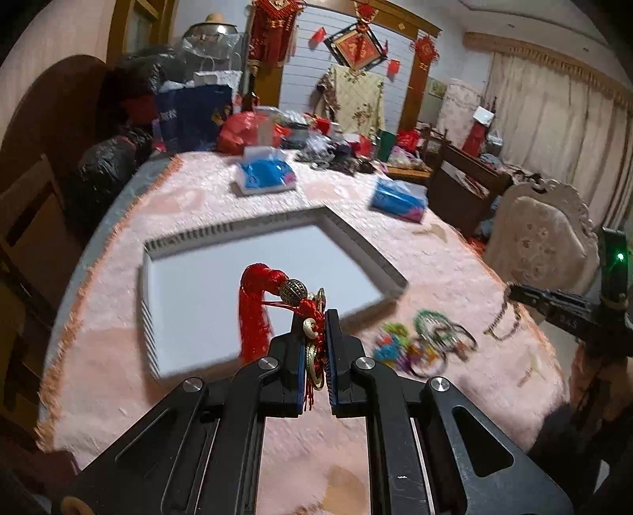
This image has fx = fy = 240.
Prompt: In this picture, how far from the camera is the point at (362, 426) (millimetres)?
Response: Roughly 201 mm.

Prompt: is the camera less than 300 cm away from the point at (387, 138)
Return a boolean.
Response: True

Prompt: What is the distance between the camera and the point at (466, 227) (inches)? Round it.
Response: Estimated at 35 in.

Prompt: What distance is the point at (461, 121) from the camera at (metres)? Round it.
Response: About 2.73 m from the camera.

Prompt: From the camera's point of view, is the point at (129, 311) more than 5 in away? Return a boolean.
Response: True

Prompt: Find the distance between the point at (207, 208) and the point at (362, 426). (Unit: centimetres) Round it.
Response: 47 cm or so.

